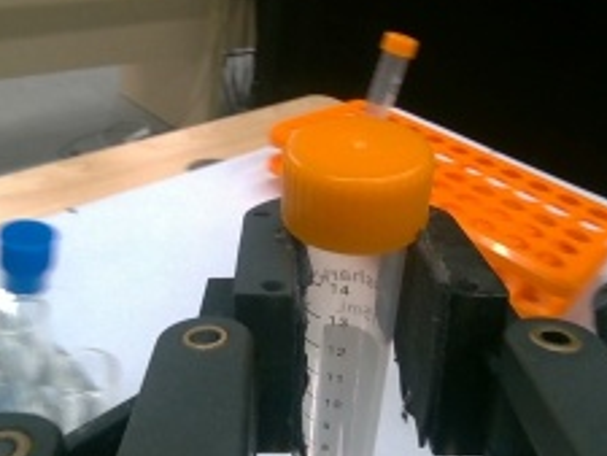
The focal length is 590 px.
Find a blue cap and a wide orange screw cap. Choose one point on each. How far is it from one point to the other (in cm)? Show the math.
Blue cap: at (28, 236), depth ≈ 16.8 cm
Wide orange screw cap: at (357, 160), depth ≈ 8.8 cm
Difference in the image plane ≈ 8.5 cm
Depth difference = 16.8 - 8.8 = 8.0 cm
Total distance = sqrt(difference in the image plane^2 + depth difference^2) = sqrt(8.5^2 + 8.0^2) = 11.7 cm
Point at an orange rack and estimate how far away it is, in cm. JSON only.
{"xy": [546, 233], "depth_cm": 36.7}
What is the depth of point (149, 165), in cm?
51.2
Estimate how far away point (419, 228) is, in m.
0.092
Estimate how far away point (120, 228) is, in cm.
39.3
